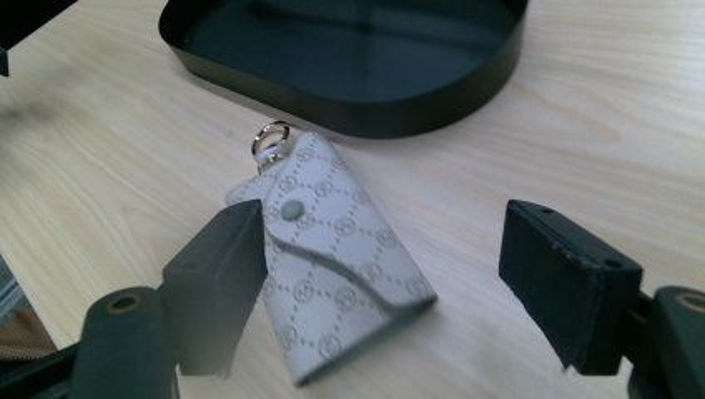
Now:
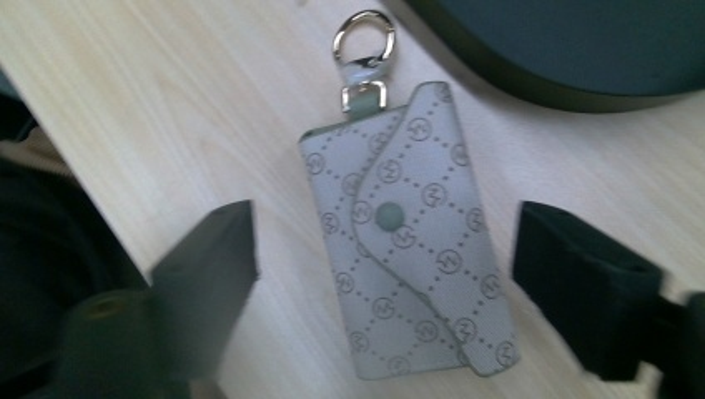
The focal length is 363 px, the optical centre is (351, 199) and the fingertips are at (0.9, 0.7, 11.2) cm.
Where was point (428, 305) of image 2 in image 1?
[340, 271]
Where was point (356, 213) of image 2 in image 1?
[266, 216]
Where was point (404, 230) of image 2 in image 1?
[304, 216]
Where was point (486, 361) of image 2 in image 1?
[397, 292]
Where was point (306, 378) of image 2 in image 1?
out of view
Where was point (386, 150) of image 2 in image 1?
[284, 171]
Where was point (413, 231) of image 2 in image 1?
[312, 215]
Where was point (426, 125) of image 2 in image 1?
[309, 151]
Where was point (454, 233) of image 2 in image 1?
[345, 208]
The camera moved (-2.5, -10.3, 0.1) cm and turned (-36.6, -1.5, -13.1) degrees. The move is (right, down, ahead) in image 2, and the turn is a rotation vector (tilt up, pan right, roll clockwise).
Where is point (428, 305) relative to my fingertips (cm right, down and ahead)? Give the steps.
Match in image 1: (340, 271)
Lens distortion: small
Corrected for the turn = (340, 271) rotated by (36.6, 1.5, 13.1) degrees = (361, 25)
Disparity in y = 25 - 305 = -280 px
Pixels from centre = 25 - 199 = -174 px
Depth = (focal length · move down - pixels from centre · move ahead) / disparity = (363 · (-10.3) - (-174) · 0.1) / (-280) = (-3738.9 - (-17.4)) / (-280) = -3721.5 / (-280) = 13.3 cm
Right of the camera = (x - centre x) · depth / focal length = (428 - 351) · 13.3 / 363 = 2.8 cm
Down from the camera = (y - centre y) · depth / focal length = (305 - 199) · 13.3 / 363 = 3.9 cm
From the fingertips = (right, down, depth) - fingertips = (2.8, 3.9, 13.3) - (0.9, 0.7, 11.2) = (1.9, 3.2, 2.1) cm
Would closing now pinch that exact spot? no
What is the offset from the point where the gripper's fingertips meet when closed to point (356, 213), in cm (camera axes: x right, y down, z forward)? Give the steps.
Match in image 1: (266, 216)
Lens distortion: small
Corrected for the turn = (266, 216) rotated by (36.6, 1.5, 13.1) degrees = (288, -68)
Disparity in y = -68 - 213 = -281 px
Pixels from centre = -68 - 199 = -267 px
Depth = (focal length · move down - pixels from centre · move ahead) / disparity = (363 · (-10.3) - (-267) · 0.1) / (-281) = (-3738.9 - (-26.7)) / (-281) = -3712.2 / (-281) = 13.2 cm
Right of the camera = (x - centre x) · depth / focal length = (356 - 351) · 13.2 / 363 = 0.2 cm
Down from the camera = (y - centre y) · depth / focal length = (213 - 199) · 13.2 / 363 = 0.5 cm
From the fingertips = (right, down, depth) - fingertips = (0.2, 0.5, 13.2) - (0.9, 0.7, 11.2) = (-0.7, -0.2, 2.0) cm
Would closing now pinch that exact spot? no
